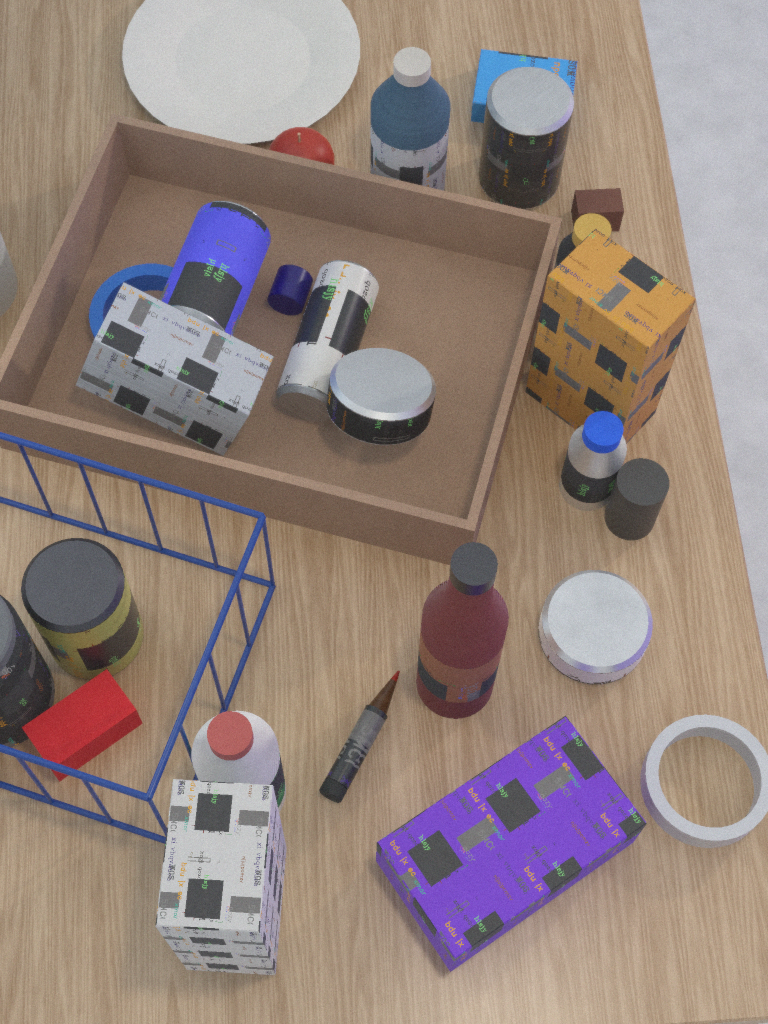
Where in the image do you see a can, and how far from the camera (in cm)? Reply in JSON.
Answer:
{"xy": [83, 607], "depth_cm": 106.1}

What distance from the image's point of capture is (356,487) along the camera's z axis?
122.4 cm

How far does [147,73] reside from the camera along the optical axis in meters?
1.39

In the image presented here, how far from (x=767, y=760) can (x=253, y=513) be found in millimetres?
422

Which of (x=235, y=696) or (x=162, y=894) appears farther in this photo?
(x=235, y=696)

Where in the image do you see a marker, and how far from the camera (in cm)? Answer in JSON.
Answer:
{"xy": [358, 744], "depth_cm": 111.5}

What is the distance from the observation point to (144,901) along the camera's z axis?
108.2 cm

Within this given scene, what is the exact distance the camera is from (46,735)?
1.10 metres

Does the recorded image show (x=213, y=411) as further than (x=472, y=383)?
No

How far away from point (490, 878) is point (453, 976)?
87 millimetres

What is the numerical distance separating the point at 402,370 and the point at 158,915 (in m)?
0.48

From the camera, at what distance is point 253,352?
119.1cm

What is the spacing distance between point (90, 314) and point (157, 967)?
53.8 centimetres

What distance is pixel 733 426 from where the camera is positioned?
2.05m

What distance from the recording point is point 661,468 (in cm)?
116.3

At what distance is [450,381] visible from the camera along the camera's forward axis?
1267 millimetres

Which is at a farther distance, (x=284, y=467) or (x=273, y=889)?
(x=284, y=467)

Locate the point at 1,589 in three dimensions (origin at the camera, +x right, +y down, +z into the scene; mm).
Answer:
(-304, 62, 1185)

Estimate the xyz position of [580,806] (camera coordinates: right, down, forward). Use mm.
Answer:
(139, 208, 1053)
